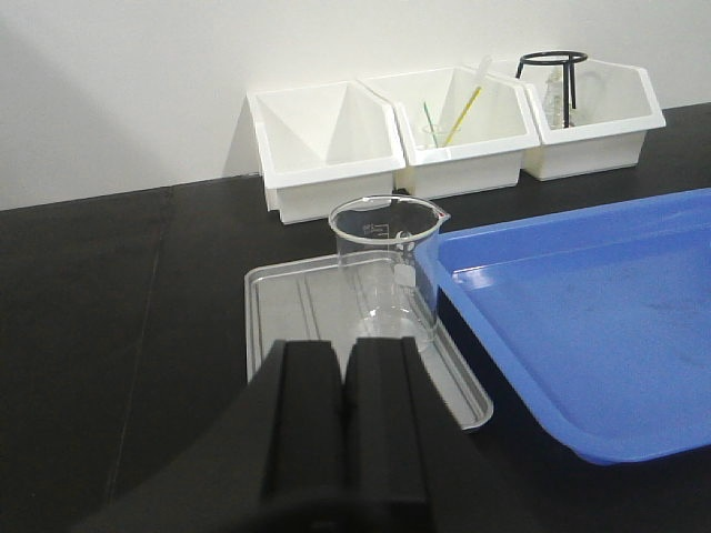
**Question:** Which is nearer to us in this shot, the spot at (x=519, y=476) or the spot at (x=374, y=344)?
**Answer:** The spot at (x=374, y=344).

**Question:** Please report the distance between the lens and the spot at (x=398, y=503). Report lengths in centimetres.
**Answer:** ~7.9 cm.

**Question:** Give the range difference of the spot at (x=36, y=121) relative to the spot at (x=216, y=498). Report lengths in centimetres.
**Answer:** ~63.4 cm.

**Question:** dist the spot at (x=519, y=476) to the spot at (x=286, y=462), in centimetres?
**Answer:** ~24.5 cm.

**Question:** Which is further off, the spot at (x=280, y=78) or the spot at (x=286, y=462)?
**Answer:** The spot at (x=280, y=78).

